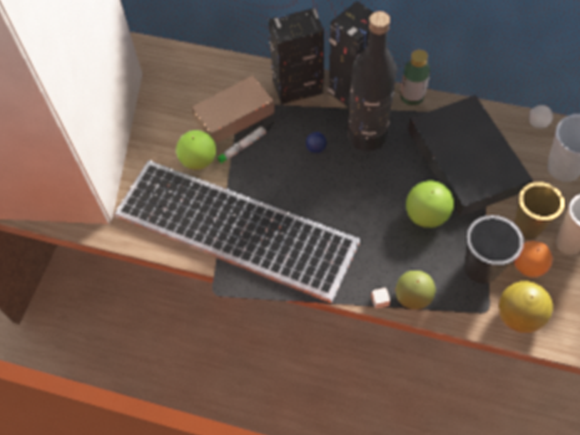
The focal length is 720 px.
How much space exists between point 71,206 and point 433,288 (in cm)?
65.1

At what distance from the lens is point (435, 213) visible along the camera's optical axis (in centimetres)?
125.1

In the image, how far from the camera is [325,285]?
123.7cm

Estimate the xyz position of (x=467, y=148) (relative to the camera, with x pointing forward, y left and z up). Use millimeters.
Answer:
(1345, -326, 127)

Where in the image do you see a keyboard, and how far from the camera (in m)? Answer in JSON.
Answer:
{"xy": [239, 230], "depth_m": 1.296}

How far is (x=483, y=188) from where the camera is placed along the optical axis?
51.19 inches

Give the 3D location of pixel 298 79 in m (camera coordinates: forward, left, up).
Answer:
(1.409, -0.016, 0.265)

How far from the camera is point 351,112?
1.330 meters

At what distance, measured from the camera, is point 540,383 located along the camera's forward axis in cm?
178.0

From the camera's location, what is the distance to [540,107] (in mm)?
1383

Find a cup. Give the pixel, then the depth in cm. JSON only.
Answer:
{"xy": [577, 139], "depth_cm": 133.7}

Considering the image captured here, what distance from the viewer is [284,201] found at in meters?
1.343

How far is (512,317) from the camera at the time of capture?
1.157 metres

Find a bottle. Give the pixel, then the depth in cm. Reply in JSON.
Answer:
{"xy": [371, 89], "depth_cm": 124.0}

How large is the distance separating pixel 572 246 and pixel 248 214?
1.858ft
